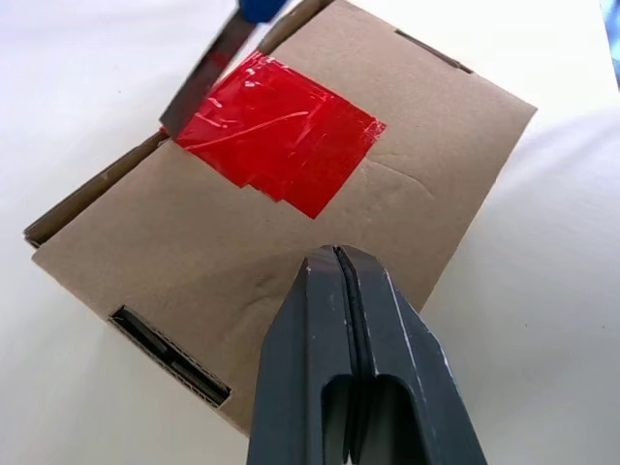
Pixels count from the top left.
[request] Could you estimate how far the red tape at pixel (276, 137) is from the camera? A rough figure will do. Say it as you would aloud.
[reply] twelve centimetres
[request] Give me the depth of the spot at (184, 148). A rough figure will do. Say it as you would aloud.
[reply] eleven centimetres
[request] What depth would a depth sensor at the camera report for the spot at (353, 164)? A rough figure will do. Say it as you would aloud.
[reply] twelve centimetres
[request] Which lies at the greater depth: the spot at (89, 297) or the spot at (275, 48)?
[reply] the spot at (275, 48)
[request] The spot at (381, 100) and the spot at (246, 198): which of them is farther from the lens?
[reply] the spot at (381, 100)
